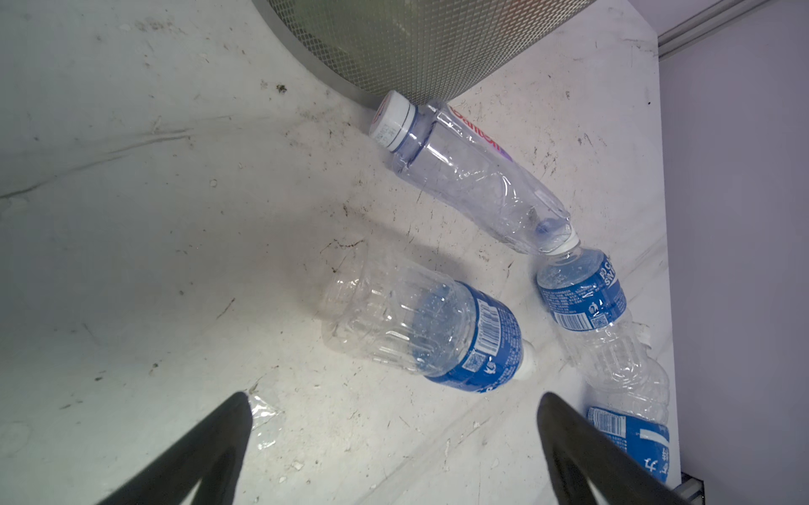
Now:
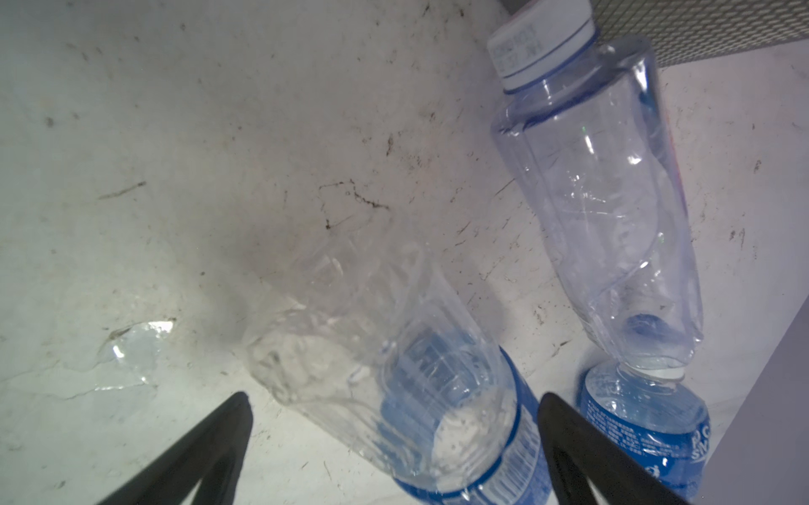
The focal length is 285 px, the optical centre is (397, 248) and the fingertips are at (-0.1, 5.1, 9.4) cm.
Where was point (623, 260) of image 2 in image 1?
[495, 198]
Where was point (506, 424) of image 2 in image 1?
[472, 311]
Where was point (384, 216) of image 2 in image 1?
[362, 248]
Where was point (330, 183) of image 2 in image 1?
[324, 247]
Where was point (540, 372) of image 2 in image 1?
[505, 291]
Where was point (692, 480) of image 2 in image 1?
[617, 298]
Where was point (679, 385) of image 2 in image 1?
[581, 248]
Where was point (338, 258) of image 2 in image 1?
[347, 282]
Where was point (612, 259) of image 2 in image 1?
[491, 201]
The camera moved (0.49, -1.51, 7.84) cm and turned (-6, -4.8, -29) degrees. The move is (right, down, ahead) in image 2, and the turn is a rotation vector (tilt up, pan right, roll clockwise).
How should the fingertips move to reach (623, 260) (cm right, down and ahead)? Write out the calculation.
Match in image 1: (495, 198)
Lens distortion: small
Without the rotation = (495, 198) rotated by (6, 4.8, 29) degrees = (544, 229)
Parallax in x = 544 − 623 = -79 px
Pixels from centre = 544 − 397 = 147 px
Depth = (focal length × move right − pixels from centre × move ahead) / parallax = (285 × 0.49 − 147 × 7.84) / (-79) = (139.65 − 1152.48) / (-79) = -1012.83 / (-79) = 12.8 cm
Right of the camera = (x − centre x) × depth / focal length = (623 − 397) × 12.8 / 285 = 10.2 cm
Down from the camera = (y − centre y) × depth / focal length = (260 − 248) × 12.8 / 285 = 0.5 cm
From the fingertips = (right, down, depth) − fingertips = (10.2, 0.5, 12.8) − (-0.1, 5.1, 9.4) = (10.3, -4.6, 3.4) cm
Between the fingers? no
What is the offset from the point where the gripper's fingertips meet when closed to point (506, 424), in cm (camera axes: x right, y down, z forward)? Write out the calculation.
Match in image 1: (472, 311)
Lens distortion: small
Without the rotation = (472, 311) rotated by (6, 4.8, 29) degrees = (462, 317)
Parallax in y = 317 − 424 = -107 px
Pixels from centre = 317 − 248 = 69 px
Depth = (focal length × move down − pixels from centre × move ahead) / parallax = (285 × (-1.51) − 69 × 7.84) / (-107) = (-430.35 − 540.96) / (-107) = -971.31 / (-107) = 9.1 cm
Right of the camera ≈ 3.5 cm
Down from the camera ≈ 5.3 cm
From the fingertips = (right, down, depth) − fingertips = (3.5, 5.3, 9.1) − (-0.1, 5.1, 9.4) = (3.6, 0.2, -0.3) cm
Between the fingers? maybe
